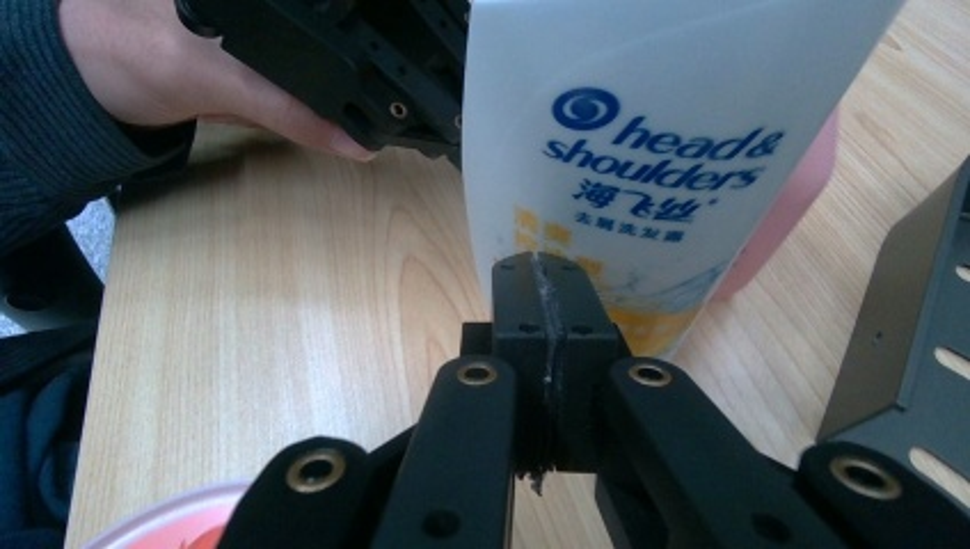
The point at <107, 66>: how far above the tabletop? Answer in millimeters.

72 mm.

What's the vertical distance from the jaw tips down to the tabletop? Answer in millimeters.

68 mm.

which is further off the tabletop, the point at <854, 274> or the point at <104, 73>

The point at <104, 73>.

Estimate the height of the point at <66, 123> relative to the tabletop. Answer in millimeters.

55 mm.

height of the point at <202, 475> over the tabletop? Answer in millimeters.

0 mm.

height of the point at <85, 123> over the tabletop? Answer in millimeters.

54 mm.

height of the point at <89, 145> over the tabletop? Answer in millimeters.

45 mm.

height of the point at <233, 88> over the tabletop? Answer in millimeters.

69 mm.

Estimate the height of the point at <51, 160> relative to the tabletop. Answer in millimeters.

43 mm.

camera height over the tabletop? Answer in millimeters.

167 mm.

